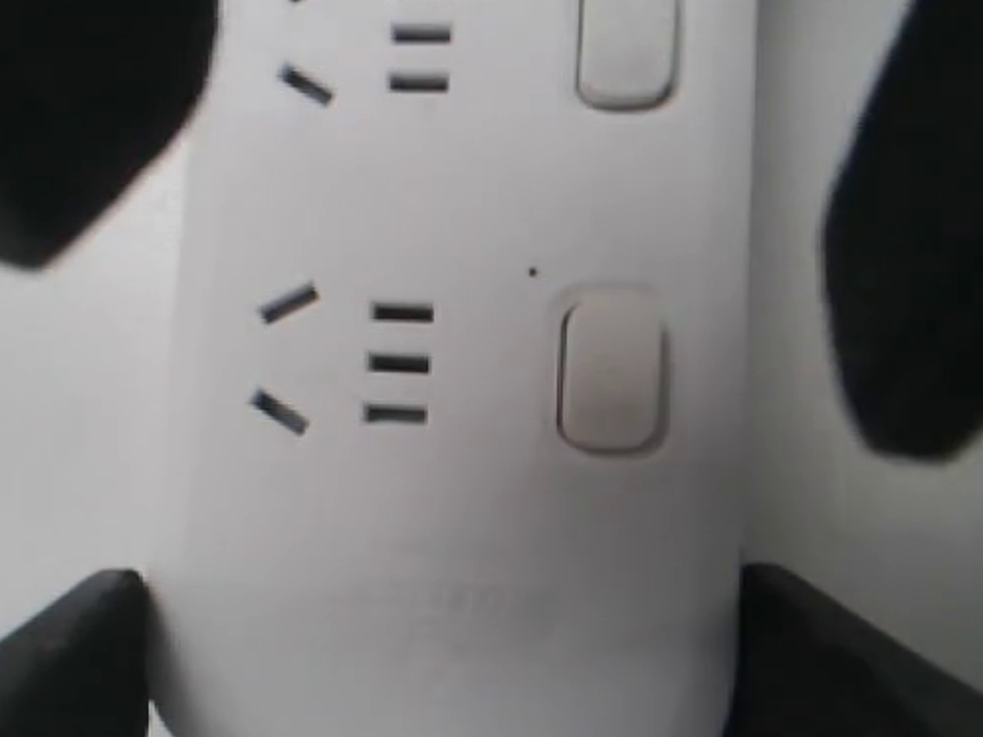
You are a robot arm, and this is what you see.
Which of the switch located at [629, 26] or the power strip does not have the other one to its left, from the camera's view? -> The power strip.
If someone pokes the right side of the power strip from the camera's perspective, does it slide farther or closer with respect to the switch? -> Farther.
